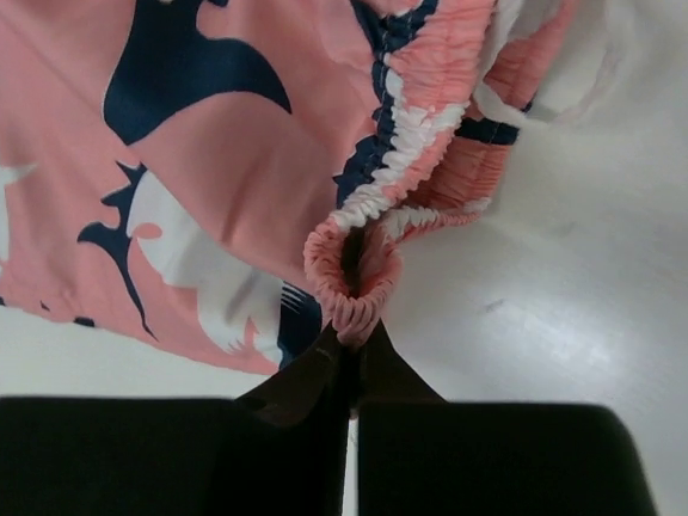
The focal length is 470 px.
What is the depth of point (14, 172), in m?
0.20
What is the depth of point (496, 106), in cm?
13.8
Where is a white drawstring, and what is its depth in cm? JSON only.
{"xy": [511, 14], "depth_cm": 12.0}
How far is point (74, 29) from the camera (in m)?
0.16
